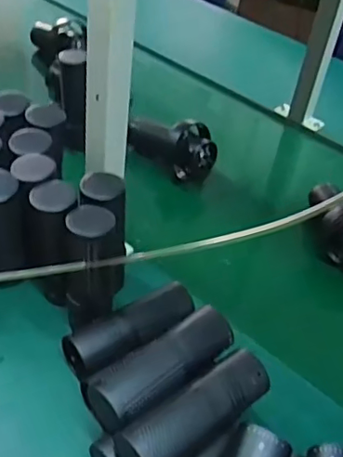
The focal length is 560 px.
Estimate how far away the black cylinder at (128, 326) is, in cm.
67.1
